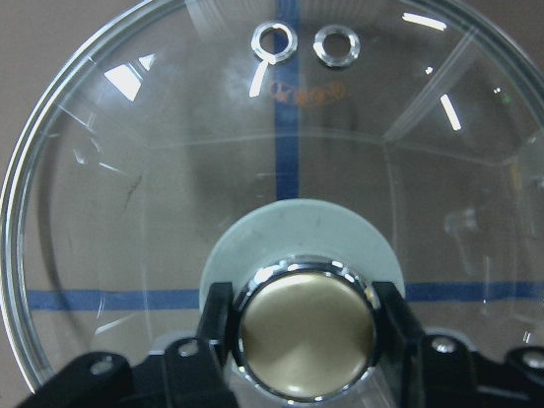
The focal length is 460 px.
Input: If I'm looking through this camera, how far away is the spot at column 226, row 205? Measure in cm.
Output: 20.6
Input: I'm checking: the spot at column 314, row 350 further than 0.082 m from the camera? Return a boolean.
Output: true
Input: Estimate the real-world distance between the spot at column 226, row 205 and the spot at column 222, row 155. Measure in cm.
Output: 2.3
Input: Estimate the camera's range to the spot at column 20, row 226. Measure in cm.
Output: 20.4
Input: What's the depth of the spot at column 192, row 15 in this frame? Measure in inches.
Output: 7.3
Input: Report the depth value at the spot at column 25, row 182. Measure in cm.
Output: 20.0
